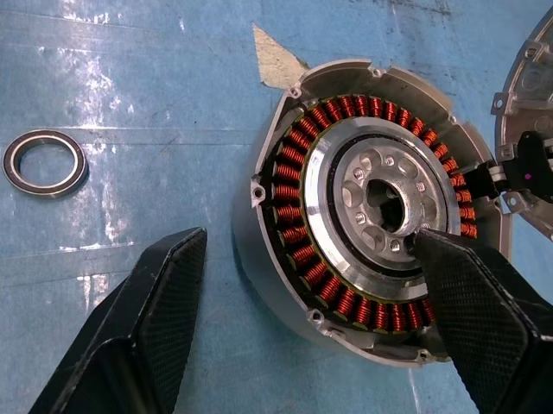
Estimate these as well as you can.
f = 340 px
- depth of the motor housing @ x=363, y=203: 0.104 metres
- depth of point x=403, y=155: 0.115 metres
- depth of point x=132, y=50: 0.123 metres
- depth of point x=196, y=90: 0.129 metres
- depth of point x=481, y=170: 0.123 metres
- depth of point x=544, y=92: 0.108 metres
